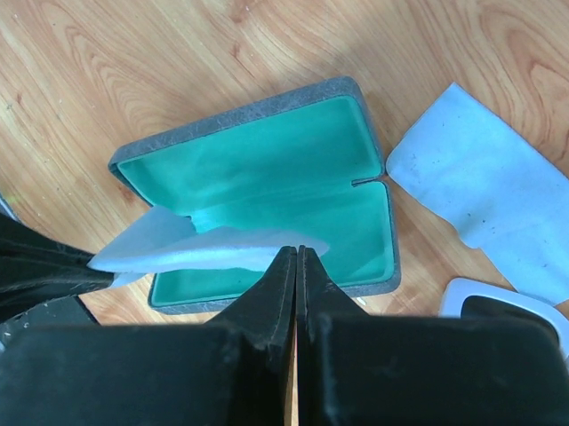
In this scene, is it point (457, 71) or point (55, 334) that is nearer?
point (55, 334)

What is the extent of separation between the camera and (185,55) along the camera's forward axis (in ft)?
0.872

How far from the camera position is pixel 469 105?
207 millimetres

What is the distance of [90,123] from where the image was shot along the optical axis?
1.008 ft

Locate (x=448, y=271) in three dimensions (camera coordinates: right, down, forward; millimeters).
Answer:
(101, 36, 232)

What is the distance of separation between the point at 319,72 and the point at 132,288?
232mm

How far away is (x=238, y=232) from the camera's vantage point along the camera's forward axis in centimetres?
20.2

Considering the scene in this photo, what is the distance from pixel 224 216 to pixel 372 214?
103 mm

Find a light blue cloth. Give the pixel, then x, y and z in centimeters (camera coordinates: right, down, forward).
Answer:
[208,249], at (-3.3, 1.6, 16.9)

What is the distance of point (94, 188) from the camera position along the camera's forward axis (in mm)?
319

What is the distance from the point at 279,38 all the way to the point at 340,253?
0.140 meters

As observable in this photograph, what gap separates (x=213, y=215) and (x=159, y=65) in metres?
0.115

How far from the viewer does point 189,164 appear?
23.6 cm

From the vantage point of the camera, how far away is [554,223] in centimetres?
19.3

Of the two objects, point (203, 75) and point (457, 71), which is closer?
point (457, 71)

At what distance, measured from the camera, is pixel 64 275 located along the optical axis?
0.534ft

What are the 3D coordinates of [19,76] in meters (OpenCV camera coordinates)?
(-0.223, -0.115, 0.323)

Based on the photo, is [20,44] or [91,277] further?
[20,44]
